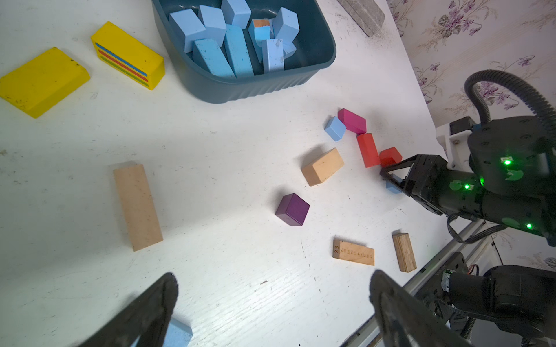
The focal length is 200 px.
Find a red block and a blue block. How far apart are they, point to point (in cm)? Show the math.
Red block: at (365, 140), depth: about 37.3 cm
Blue block: at (186, 24), depth: about 23.3 cm
Difference in the image plane: about 30.1 cm
Depth difference = 37.3 - 23.3 = 14.0 cm
Distance = sqrt(difference in the image plane^2 + depth difference^2) = sqrt(30.1^2 + 14.0^2) = 33.2 cm
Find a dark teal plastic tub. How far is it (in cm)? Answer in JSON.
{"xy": [199, 78], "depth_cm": 19.9}
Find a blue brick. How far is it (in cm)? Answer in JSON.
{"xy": [209, 58], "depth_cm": 23.8}
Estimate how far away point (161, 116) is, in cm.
22.7
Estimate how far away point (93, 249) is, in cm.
17.6
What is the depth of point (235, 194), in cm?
24.6
